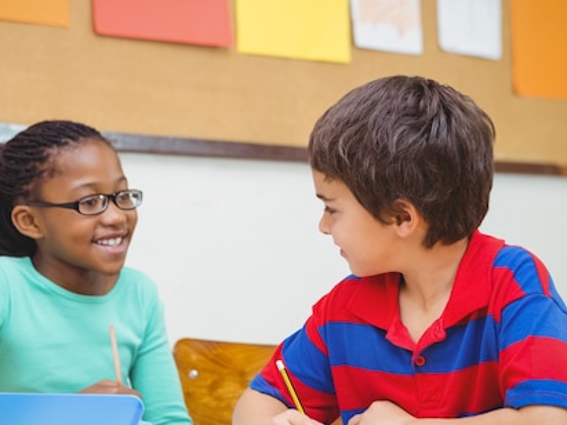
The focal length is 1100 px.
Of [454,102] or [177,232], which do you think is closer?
[454,102]

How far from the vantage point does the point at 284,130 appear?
2.45 meters

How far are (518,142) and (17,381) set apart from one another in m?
1.62

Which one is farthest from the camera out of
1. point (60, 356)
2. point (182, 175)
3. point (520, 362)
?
point (182, 175)

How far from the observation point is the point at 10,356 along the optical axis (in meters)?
1.67

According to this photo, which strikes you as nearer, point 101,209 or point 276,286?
point 101,209

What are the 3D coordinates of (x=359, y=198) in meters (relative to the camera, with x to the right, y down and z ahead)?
(0.09, -0.02, 1.29)

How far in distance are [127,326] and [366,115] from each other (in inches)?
27.6

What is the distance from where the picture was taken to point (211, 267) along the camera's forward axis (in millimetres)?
2339

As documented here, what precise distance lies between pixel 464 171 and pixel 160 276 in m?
1.09

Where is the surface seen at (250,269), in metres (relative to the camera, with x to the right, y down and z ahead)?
(-0.07, 0.13, 2.41)

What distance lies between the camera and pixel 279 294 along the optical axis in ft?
8.07

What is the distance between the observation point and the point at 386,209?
1289 mm

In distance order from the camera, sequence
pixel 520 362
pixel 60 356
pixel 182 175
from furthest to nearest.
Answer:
pixel 182 175 → pixel 60 356 → pixel 520 362

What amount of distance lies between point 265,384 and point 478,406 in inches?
11.2

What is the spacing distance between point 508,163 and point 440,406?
1660mm

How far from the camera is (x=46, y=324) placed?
170cm

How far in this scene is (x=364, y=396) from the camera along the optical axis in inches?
52.7

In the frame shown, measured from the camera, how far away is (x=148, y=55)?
2223mm

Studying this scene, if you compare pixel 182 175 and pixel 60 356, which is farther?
pixel 182 175

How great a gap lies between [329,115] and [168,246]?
102cm

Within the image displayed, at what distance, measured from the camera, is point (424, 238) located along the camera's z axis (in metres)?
1.31

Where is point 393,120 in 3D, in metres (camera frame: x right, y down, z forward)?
(0.13, -0.10, 1.27)
